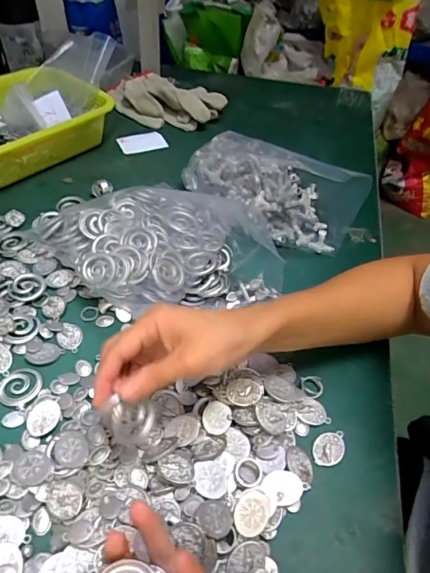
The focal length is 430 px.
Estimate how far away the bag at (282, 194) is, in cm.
58.7
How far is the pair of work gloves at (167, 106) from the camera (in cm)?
77.8
